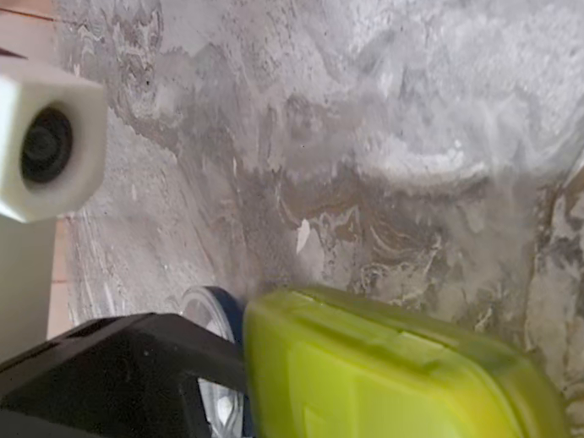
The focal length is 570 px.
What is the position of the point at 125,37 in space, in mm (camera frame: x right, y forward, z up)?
(-96, 402, 101)

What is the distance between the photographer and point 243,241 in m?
0.253

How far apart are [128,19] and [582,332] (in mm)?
353

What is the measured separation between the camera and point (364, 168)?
0.173 meters

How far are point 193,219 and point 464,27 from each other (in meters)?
0.197

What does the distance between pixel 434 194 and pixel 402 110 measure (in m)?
0.026

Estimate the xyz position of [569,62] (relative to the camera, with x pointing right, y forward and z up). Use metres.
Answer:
(0.056, 0.109, 0.030)

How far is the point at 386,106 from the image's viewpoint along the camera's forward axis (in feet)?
0.536

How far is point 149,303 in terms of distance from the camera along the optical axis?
383mm

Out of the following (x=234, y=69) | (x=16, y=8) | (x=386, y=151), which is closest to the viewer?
(x=386, y=151)

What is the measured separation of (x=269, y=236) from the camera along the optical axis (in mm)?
232

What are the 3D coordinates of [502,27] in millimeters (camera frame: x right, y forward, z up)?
(47, 125, 40)

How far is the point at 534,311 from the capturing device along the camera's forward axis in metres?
0.115

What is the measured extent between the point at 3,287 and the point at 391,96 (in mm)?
115

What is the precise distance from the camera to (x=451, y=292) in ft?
0.455

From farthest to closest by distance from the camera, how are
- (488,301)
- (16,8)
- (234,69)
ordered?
(16,8) > (234,69) > (488,301)

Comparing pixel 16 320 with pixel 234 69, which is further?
pixel 234 69

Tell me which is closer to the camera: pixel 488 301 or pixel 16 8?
pixel 488 301

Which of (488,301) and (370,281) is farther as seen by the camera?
(370,281)

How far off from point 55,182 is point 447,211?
9.5cm

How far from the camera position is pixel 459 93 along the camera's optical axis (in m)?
0.137

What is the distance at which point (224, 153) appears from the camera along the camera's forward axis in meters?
0.268
